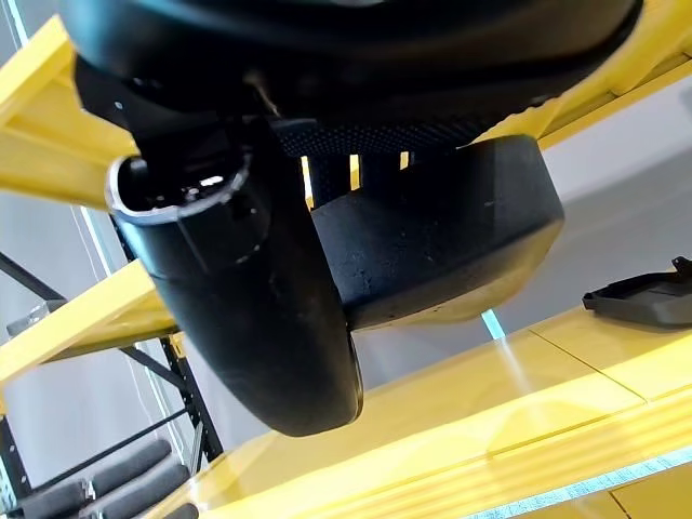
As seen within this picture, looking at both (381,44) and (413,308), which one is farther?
(413,308)

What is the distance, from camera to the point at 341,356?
0.256ft

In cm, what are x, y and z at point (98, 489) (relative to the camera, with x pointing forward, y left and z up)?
(19.9, 15.1, -13.7)

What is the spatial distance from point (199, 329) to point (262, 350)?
0.013m

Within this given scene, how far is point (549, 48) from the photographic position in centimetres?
5.1

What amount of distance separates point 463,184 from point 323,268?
0.152 ft

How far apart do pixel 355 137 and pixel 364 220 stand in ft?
0.096

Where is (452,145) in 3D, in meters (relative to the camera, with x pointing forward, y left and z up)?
(0.078, -0.026, 0.029)

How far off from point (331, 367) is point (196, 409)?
105.4 cm

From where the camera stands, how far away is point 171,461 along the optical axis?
0.226m

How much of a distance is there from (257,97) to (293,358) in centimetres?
4.9

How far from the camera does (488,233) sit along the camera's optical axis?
8.5 centimetres

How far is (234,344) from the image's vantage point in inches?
2.55

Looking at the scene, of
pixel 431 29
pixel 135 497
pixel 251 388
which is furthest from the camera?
pixel 135 497

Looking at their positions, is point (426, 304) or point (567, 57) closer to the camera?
point (567, 57)

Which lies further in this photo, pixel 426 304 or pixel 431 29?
pixel 426 304

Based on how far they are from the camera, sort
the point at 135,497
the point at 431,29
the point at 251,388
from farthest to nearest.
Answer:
the point at 135,497 → the point at 251,388 → the point at 431,29

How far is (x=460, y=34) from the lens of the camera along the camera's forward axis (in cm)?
4.6

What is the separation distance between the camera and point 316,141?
6.1 cm

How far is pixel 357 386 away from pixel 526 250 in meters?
0.060

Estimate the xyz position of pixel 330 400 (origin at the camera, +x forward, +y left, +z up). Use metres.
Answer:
(0.082, 0.004, -0.034)

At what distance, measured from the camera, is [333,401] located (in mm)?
83

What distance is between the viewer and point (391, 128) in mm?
61
